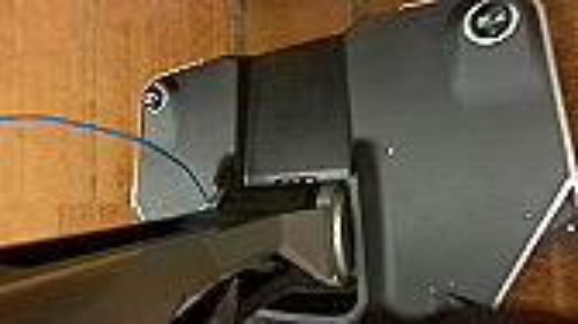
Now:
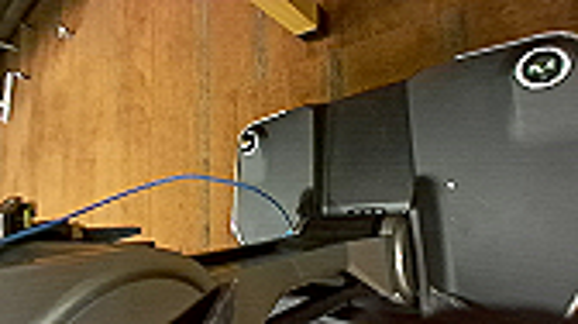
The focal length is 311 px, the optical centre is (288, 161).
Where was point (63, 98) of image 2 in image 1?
out of view
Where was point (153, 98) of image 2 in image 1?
[25, 28]
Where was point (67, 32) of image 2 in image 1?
out of view
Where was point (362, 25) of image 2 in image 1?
out of view
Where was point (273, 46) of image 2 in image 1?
out of view
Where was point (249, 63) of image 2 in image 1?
out of view
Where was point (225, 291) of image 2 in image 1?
on the gripper
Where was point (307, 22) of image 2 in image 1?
out of view
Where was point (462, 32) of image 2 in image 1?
out of view
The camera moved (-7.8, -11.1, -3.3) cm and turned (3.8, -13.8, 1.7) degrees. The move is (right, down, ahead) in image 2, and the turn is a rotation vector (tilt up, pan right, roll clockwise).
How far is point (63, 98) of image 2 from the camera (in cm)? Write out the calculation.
Match in image 1: out of view, so can't triangulate
Depth by eye: about 248.4 cm
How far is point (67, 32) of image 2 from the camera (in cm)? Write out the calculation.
Match in image 1: out of view, so can't triangulate
Depth by eye: about 253.7 cm
